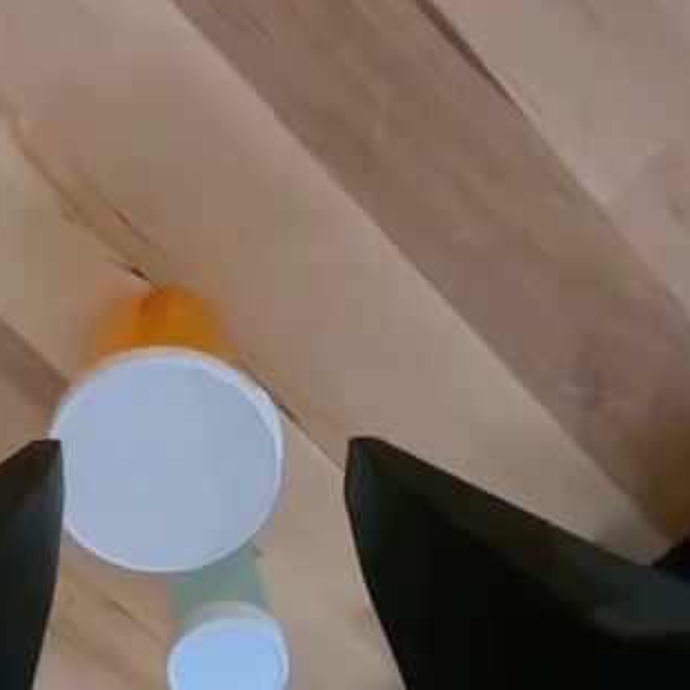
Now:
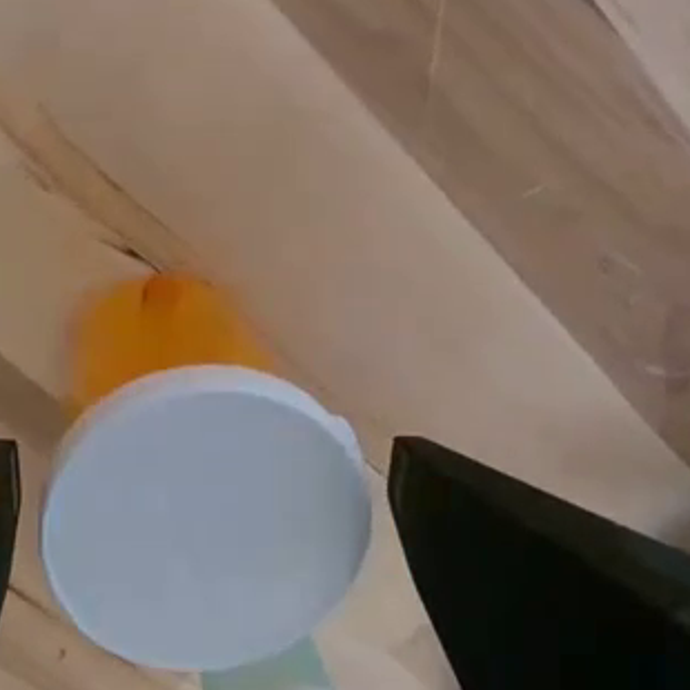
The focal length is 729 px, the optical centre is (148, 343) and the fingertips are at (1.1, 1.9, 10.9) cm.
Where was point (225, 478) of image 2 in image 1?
[173, 421]
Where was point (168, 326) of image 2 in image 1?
[159, 328]
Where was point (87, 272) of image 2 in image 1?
[99, 285]
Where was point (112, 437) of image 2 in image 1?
[95, 398]
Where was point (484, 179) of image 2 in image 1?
[418, 224]
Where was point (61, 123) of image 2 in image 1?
[88, 172]
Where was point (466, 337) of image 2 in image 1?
[407, 351]
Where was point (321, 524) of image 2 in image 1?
[243, 459]
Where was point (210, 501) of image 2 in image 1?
[162, 438]
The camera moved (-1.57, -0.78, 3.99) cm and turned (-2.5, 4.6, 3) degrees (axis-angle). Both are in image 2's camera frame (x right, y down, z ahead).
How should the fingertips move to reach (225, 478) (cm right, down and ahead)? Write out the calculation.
Same point in image 1: (173, 421)
Lens distortion: small
With the camera's turn undone = (173, 421) rotated by (2.5, -4.6, -3) degrees = (118, 389)
Disparity in x = 118 − 225 = -107 px
Pixels from centre = 118 − 148 = -30 px
Depth = (focal length × move right − pixels from centre × move ahead) / disparity = (729 × (-1.57) − (-30) × 3.99) / (-107) = (-1144.53 − (-119.7)) / (-107) = -1024.83 / (-107) = 9.6 cm
Right of the camera = (x − centre x) × depth / focal length = (225 − 148) × 9.6 / 729 = 1.0 cm
Down from the camera = (y − centre y) × depth / focal length = (478 − 343) × 9.6 / 729 = 1.8 cm
From the fingertips = (right, down, depth) − fingertips = (1.0, 1.8, 9.6) − (1.1, 1.9, 10.9) = (-0.1, -0.1, -1.3) cm
Is that point where the fingertips would close? yes
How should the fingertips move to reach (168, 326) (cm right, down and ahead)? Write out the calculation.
Same point in image 1: (159, 328)
Lens distortion: small
With the camera's turn undone = (159, 328) rotated by (2.5, -4.6, -3) degrees = (99, 297)
Disparity in x = 99 − 168 = -69 px
Pixels from centre = 99 − 148 = -49 px
Depth = (focal length × move right − pixels from centre × move ahead) / disparity = (729 × (-1.57) − (-49) × 3.99) / (-69) = (-1144.53 − (-195.51)) / (-69) = -949.02 / (-69) = 13.8 cm
Right of the camera = (x − centre x) × depth / focal length = (168 − 148) × 13.8 / 729 = 0.4 cm
Down from the camera = (y − centre y) × depth / focal length = (326 − 343) × 13.8 / 729 = -0.3 cm
From the fingertips = (right, down, depth) − fingertips = (0.4, -0.3, 13.8) − (1.1, 1.9, 10.9) = (-0.7, -2.2, 2.9) cm
Is that point where the fingertips would close? no
